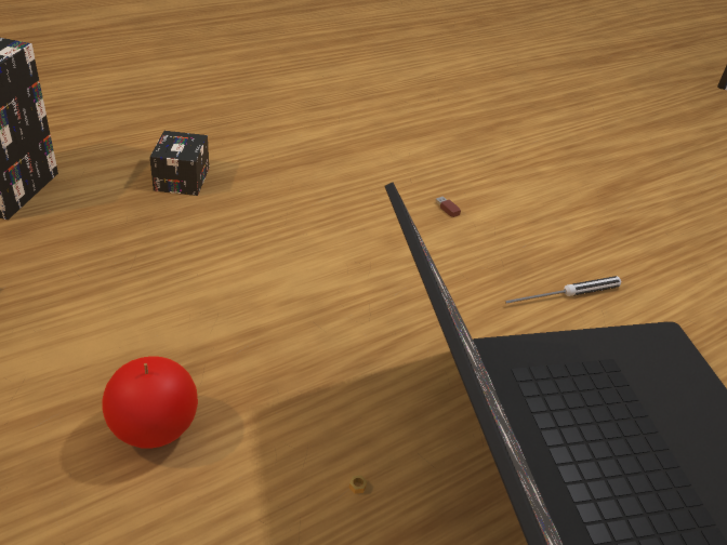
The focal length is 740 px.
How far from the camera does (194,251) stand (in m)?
0.829

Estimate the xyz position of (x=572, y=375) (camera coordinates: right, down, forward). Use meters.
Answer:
(0.205, 0.101, 0.716)

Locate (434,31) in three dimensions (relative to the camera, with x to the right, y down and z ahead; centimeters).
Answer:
(13.4, -45.6, 139.3)

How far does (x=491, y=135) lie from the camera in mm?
1100

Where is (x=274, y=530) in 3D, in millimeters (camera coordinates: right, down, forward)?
(-70, 201, 576)

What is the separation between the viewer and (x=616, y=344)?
756 millimetres

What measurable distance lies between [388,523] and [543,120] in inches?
30.06

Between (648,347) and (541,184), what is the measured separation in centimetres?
32.4

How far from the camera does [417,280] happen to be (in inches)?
32.48

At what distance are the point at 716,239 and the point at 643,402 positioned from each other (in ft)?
1.157

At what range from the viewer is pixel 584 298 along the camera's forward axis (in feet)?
2.713

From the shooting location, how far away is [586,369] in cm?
72.4

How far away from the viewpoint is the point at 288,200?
0.922 m

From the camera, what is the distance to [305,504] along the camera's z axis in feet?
1.955

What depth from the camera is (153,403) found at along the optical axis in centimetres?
58.3

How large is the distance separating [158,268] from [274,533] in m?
0.343

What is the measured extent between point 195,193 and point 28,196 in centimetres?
18.9
